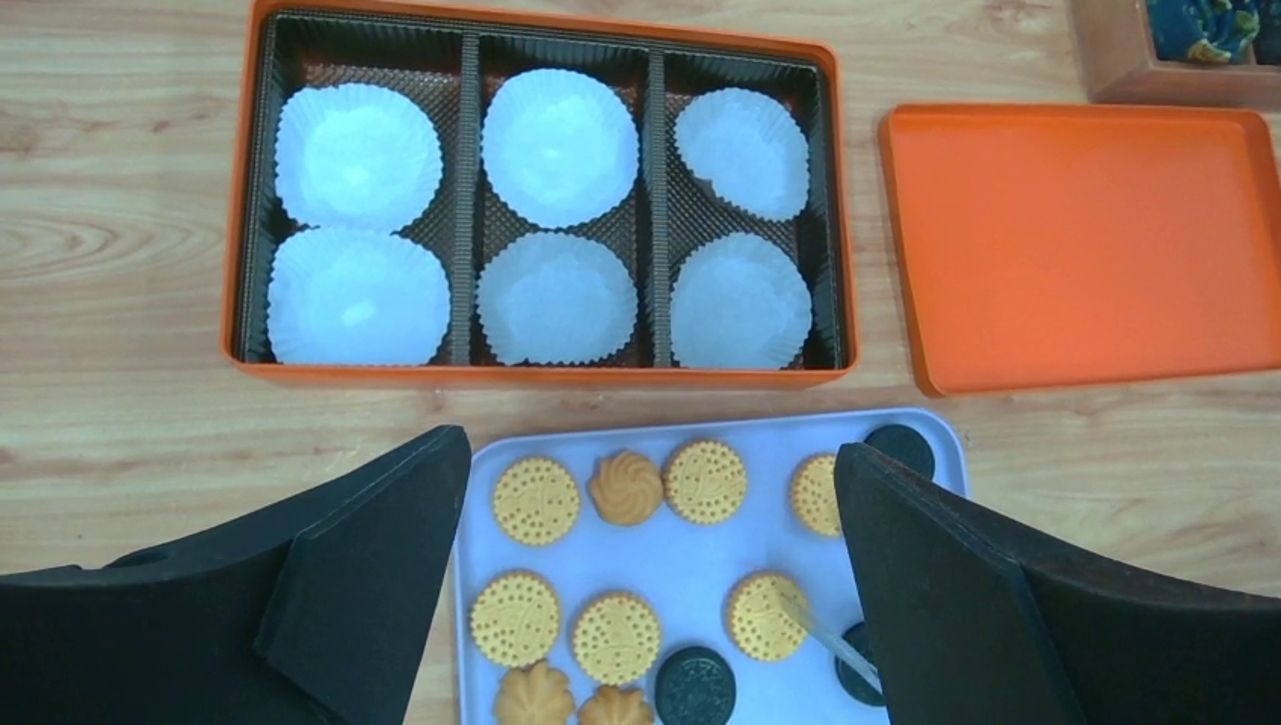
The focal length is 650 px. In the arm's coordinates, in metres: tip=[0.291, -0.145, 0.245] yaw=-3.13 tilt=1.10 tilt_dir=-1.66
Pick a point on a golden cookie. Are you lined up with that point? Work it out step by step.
Golden cookie: pixel (535, 490)
Spot straight below the gripper: (579, 486)
Offset right in the image ~ -0.024 m
Offset up in the image ~ -0.003 m
Image right, in the arm's axes = (cos(yaw), sin(yaw)) = (cos(-3.13), sin(-3.13)) = (-1.000, -0.012)
Image up, in the arm's axes = (-sin(yaw), cos(yaw)) = (0.012, -1.000)
Move = offset right * image right + offset up * image up = -0.024 * (-1.000, -0.012) + (-0.003) * (0.012, -1.000) = (0.024, 0.003) m
Target = tip + move = (0.291, -0.145) + (0.024, 0.003) = (0.315, -0.142) m
Distance to move = sqrt(0.024**2 + 0.003**2) = 0.024 m
Lined up (within 0.02 m)? 0.024 >= 0.02, so no
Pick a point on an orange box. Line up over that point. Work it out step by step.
Orange box: pixel (438, 52)
Spot straight below the gripper: (579, 486)
Offset right in the image ~ -0.092 m
Offset up in the image ~ 0.239 m
Image right, in the arm's axes = (cos(yaw), sin(yaw)) = (cos(-3.13), sin(-3.13)) = (-1.000, -0.012)
Image up, in the arm's axes = (-sin(yaw), cos(yaw)) = (0.012, -1.000)
Move = offset right * image right + offset up * image up = -0.092 * (-1.000, -0.012) + 0.239 * (0.012, -1.000) = (0.095, -0.238) m
Target = tip + move = (0.291, -0.145) + (0.095, -0.238) = (0.386, -0.383) m
Distance to move = sqrt(0.095**2 + (-0.238)**2) = 0.256 m
Already lined up (within 0.02 m)? 0.256 >= 0.02, so no
